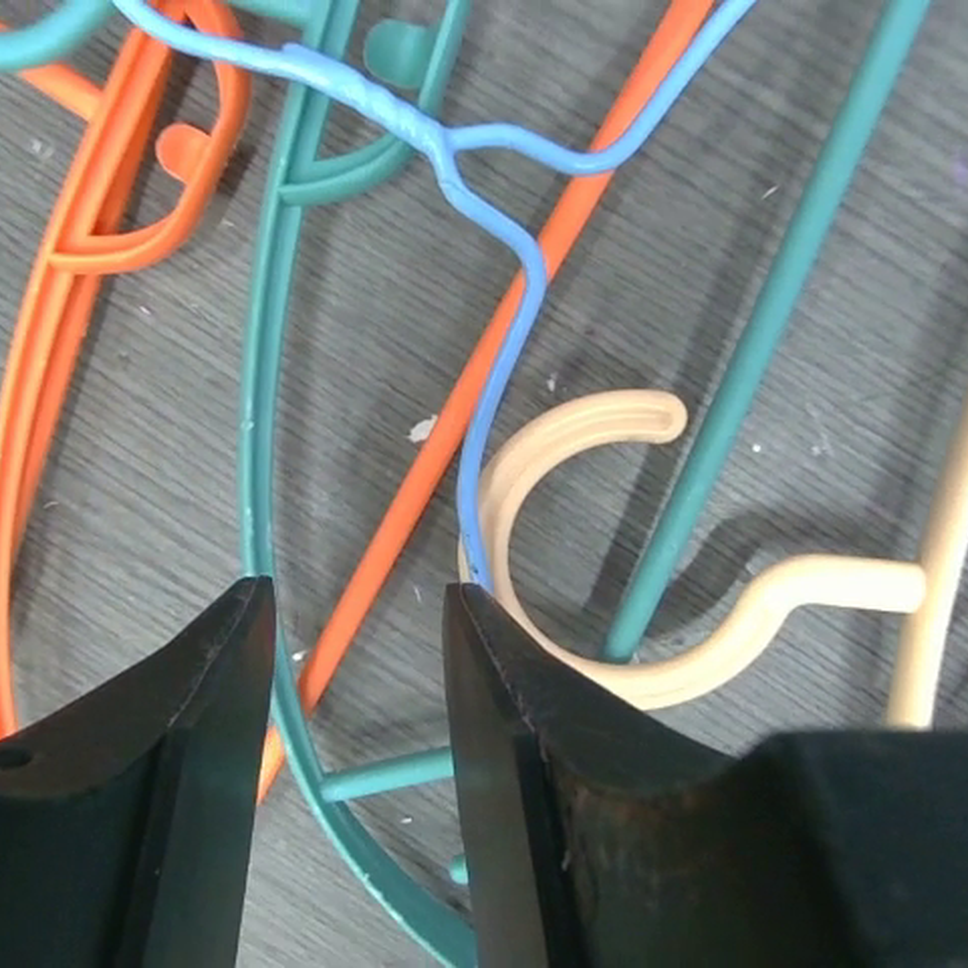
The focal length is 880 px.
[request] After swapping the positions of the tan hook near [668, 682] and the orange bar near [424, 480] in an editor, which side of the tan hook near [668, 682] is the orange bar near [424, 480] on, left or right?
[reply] Right.
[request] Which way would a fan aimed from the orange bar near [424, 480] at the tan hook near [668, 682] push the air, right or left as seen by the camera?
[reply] Right.
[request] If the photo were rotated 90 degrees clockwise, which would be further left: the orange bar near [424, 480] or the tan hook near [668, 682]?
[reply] The tan hook.
